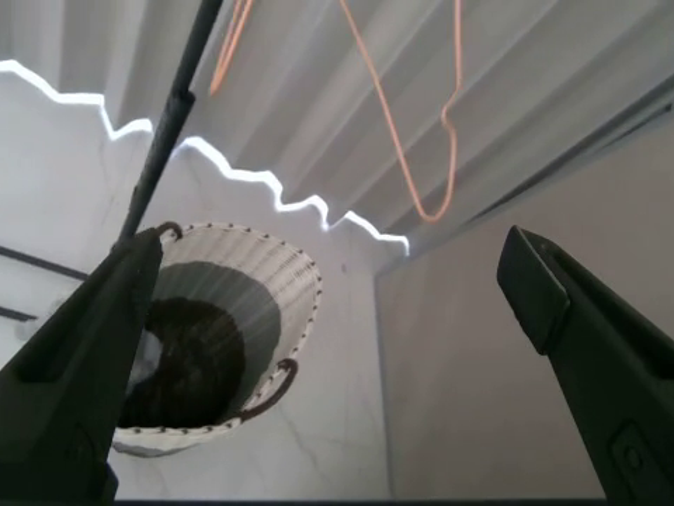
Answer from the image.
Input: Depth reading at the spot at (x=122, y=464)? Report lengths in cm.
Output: Approximately 96.3 centimeters
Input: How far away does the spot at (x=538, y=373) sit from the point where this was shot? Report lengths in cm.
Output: Approximately 110.1 centimeters
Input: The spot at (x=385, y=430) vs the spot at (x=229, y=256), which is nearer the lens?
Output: The spot at (x=229, y=256)
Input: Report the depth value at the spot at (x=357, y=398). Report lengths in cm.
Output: Approximately 139.8 centimeters
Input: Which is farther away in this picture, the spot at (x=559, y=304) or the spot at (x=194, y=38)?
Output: The spot at (x=194, y=38)
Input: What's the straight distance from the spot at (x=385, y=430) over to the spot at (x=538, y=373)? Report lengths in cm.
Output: Approximately 50.6 centimeters
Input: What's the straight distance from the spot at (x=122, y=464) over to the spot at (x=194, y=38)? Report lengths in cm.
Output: Approximately 90.6 centimeters
